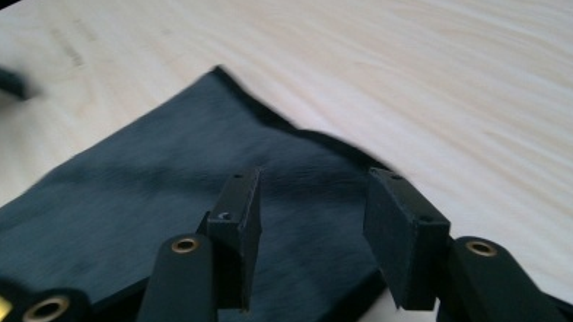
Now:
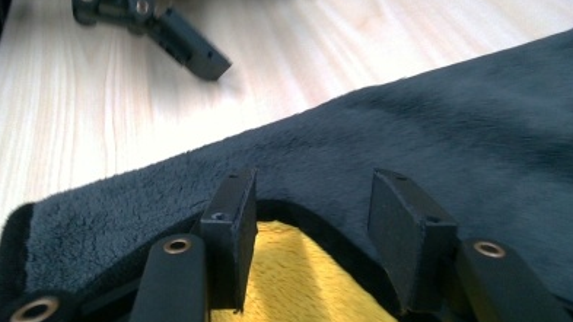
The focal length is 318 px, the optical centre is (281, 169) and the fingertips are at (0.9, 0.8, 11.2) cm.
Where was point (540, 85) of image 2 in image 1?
[165, 130]
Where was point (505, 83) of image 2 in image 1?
[143, 136]
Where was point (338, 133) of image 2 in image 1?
[35, 209]
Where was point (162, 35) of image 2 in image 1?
out of view
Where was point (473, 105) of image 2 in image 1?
[112, 161]
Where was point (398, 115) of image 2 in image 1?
[75, 182]
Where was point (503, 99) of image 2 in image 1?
[134, 150]
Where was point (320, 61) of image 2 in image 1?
[44, 152]
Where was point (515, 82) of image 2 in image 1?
[150, 133]
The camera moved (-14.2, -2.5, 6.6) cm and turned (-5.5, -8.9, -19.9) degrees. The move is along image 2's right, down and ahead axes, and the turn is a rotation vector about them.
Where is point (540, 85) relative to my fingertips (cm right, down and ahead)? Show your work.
Same point in image 1: (165, 130)
Lens distortion: small
With the camera's turn undone = (165, 130) rotated by (5.5, 8.9, 19.9) degrees = (240, 73)
Shift in x = 240 − 540 = -300 px
Pixels from centre = 240 − 281 = -41 px
Depth = (focal length × move right − pixels from centre × move ahead) / shift = (318 × (-14.2) − (-41) × 6.6) / (-300) = (-4515.6 − (-270.6)) / (-300) = -4245 / (-300) = 14.2 cm
Right of the camera = (x − centre x) × depth / focal length = (540 − 281) × 14.2 / 318 = 11.6 cm
Down from the camera = (y − centre y) × depth / focal length = (85 − 169) × 14.2 / 318 = -3.8 cm
Offset = (right, down, depth) − fingertips = (11.6, -3.8, 14.2) − (0.9, 0.8, 11.2) = (10.7, -4.6, 3.0) cm
Would the fingertips close on that exact spot? no
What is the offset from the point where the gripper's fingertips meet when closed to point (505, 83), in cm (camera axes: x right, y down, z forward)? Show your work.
Same point in image 1: (143, 136)
Lens distortion: small
With the camera's turn undone = (143, 136) rotated by (5.5, 8.9, 19.9) degrees = (219, 72)
Shift in x = 219 − 505 = -286 px
Pixels from centre = 219 − 281 = -62 px
Depth = (focal length × move right − pixels from centre × move ahead) / shift = (318 × (-14.2) − (-62) × 6.6) / (-286) = (-4515.6 − (-409.2)) / (-286) = -4106.4 / (-286) = 14.4 cm
Right of the camera ≈ 10.3 cm
Down from the camera ≈ -4.0 cm
Offset = (right, down, depth) − fingertips = (10.3, -4.0, 14.4) − (0.9, 0.8, 11.2) = (9.4, -4.8, 3.2) cm
Would the fingertips close on that exact spot? no
